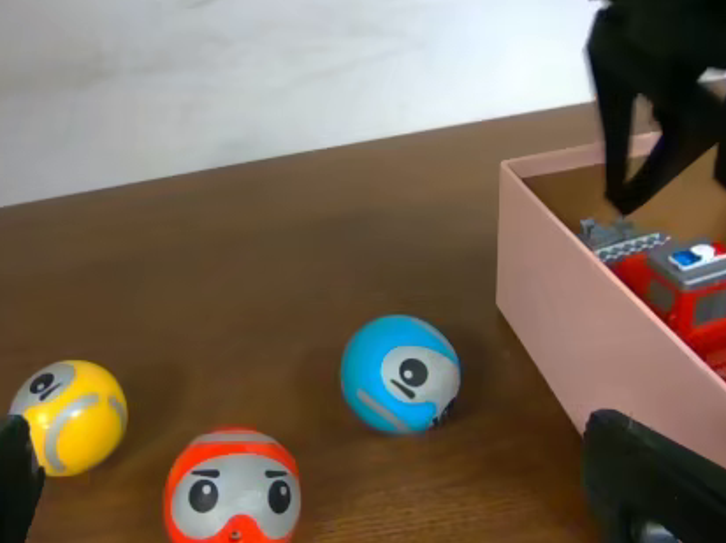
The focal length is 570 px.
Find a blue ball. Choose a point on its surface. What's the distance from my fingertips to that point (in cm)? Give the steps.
Where the fingertips would meet: at (309, 443), depth ≈ 9.5 cm
Blue ball: at (401, 369), depth ≈ 26.3 cm
Forward = object depth - fingertip depth = 26.3 - 9.5 = 16.8 cm
Right of the fingertips ≈ 4.1 cm
Down from the fingertips ≈ 2.5 cm
Total distance = √(forward² + right² + down²) = √(16.8² + 4.1² + 2.5²) = 17.5 cm
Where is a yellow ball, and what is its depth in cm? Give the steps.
Pixel: (69, 401)
Edges: (46, 368), (101, 460)
Apparent size = √((101 - 46)² + (460 - 368)²) = 107 px
Physical size ≈ 5.4 cm
Distance from the camera = focal length · physical size / apparent size = 570 · 5.4 / 107 = 28.8 cm
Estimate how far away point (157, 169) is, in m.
0.612
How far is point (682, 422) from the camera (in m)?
0.193
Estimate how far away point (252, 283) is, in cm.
42.9
